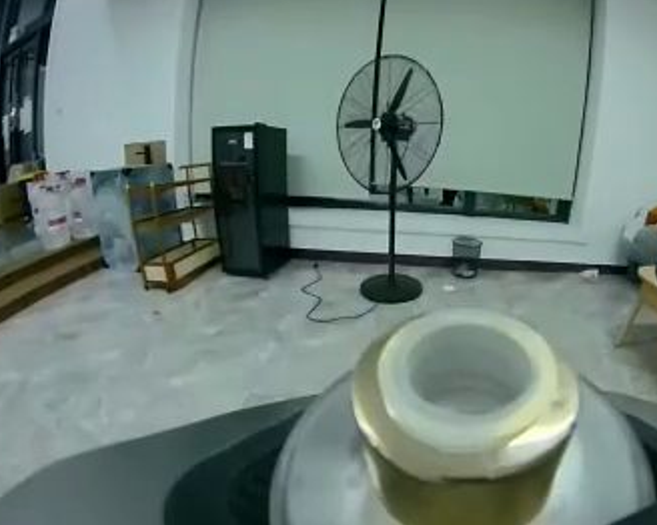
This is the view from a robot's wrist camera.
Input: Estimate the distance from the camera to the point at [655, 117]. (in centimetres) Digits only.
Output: 132
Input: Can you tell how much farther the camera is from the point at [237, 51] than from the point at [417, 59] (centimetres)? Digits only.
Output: 48
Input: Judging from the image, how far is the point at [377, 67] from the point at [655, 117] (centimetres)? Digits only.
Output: 234
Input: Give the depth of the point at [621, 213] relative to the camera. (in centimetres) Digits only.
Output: 170
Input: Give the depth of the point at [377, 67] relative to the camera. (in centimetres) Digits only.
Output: 161
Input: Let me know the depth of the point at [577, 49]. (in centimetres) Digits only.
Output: 155
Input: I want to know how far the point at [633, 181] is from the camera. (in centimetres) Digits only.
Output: 157
